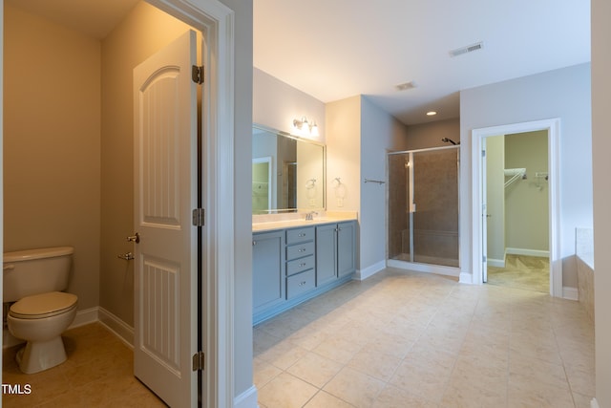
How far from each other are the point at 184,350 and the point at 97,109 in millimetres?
2264

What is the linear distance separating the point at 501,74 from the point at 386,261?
291 centimetres

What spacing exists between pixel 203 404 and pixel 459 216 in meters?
3.58

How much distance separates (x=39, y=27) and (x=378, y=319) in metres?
3.71

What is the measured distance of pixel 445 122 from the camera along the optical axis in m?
5.00

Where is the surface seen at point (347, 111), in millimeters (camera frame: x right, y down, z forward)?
(598, -1304, 3900)

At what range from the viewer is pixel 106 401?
153 cm

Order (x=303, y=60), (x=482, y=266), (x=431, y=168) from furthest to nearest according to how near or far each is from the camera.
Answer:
(x=431, y=168) → (x=482, y=266) → (x=303, y=60)

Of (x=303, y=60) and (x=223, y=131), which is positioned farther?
(x=303, y=60)

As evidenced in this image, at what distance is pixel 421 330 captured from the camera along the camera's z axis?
92.0 inches

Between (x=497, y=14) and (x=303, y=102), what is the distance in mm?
2162

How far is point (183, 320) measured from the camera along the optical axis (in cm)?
138

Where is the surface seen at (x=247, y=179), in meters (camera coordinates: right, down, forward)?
(-0.30, -0.13, 1.45)

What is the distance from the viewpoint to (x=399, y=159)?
465 cm

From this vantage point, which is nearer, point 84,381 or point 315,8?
point 84,381

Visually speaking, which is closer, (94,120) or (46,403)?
(46,403)

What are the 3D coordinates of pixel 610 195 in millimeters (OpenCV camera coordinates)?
(1221, -34, 1108)

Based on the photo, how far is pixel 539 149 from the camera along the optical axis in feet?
16.8

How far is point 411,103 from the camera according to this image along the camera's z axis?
13.6ft

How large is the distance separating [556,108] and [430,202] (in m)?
1.86

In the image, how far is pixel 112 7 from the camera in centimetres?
203

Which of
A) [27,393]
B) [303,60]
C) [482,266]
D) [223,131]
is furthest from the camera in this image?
[482,266]

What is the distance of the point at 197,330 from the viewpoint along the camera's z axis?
1.36m
